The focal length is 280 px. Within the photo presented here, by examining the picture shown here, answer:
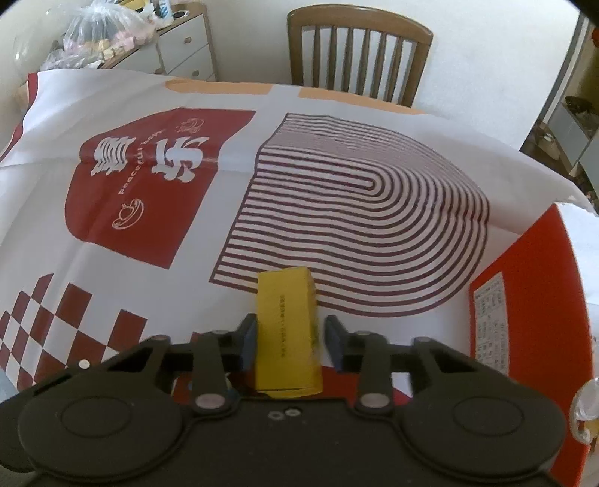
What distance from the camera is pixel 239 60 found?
0.858 metres

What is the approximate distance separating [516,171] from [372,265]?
0.850ft

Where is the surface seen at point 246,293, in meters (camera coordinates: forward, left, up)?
(0.193, 0.033, -0.026)

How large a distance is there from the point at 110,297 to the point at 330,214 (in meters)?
0.192

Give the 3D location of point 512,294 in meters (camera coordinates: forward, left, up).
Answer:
(0.129, -0.133, -0.023)

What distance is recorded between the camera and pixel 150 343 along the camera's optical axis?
82 millimetres

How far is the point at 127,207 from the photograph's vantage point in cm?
23.1

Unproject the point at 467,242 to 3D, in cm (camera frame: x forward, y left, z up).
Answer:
(20.2, -14.6, 1.1)

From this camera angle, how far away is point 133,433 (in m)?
0.040

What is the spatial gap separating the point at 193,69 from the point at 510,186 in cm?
97.5

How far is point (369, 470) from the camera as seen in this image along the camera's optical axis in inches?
1.45

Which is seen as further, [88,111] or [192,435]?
[88,111]

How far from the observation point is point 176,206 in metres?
0.230

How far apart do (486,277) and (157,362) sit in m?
0.201

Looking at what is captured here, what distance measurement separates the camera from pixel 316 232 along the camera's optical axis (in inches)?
8.30

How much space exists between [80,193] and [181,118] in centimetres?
15.4

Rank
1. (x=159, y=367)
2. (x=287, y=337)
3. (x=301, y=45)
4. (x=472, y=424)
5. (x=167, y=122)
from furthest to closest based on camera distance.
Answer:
(x=301, y=45) → (x=167, y=122) → (x=287, y=337) → (x=159, y=367) → (x=472, y=424)

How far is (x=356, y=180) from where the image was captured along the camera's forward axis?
0.750ft

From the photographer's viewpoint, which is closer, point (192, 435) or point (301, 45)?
point (192, 435)

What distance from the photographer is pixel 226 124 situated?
281mm

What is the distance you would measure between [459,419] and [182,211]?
23.8cm

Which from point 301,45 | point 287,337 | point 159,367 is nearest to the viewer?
point 159,367
